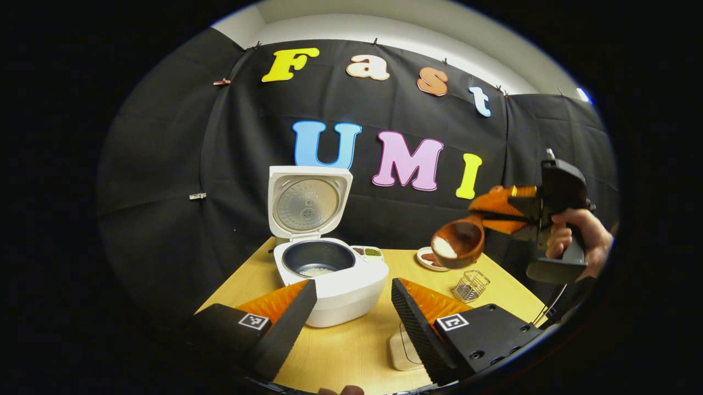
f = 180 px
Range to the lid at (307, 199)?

About 18.7 inches

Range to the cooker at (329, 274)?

About 13.0 inches

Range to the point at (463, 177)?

About 32.0 inches

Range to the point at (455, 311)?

About 2.9 inches

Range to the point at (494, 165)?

About 32.4 inches

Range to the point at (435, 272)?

About 23.9 inches

